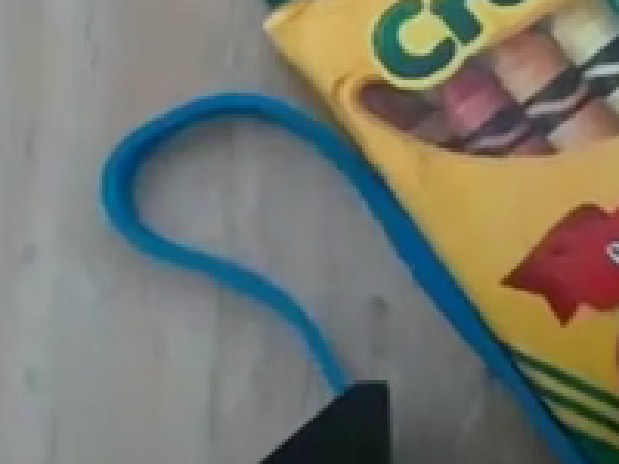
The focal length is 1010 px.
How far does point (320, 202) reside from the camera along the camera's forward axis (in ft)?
0.392

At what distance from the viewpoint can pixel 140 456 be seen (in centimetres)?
11.9

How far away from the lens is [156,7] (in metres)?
0.126

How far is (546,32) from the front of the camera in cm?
10.7

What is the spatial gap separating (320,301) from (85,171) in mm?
33

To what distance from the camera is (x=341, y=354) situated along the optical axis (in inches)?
4.59

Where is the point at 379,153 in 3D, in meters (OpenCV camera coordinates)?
(0.008, -0.009, 0.110)

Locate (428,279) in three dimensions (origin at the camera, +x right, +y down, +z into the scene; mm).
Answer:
(14, 5, 114)

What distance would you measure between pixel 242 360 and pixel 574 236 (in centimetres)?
4.1

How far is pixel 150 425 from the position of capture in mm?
120

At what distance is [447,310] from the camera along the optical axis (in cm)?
11.3

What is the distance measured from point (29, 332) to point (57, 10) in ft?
0.130

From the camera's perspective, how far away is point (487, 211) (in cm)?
10.7

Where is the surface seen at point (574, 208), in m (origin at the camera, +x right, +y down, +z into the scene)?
(0.028, -0.002, 0.105)

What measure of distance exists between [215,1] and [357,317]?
42 mm

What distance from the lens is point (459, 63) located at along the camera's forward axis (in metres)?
0.109

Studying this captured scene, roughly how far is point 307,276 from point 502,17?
0.037 meters

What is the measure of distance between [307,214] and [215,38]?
0.081ft
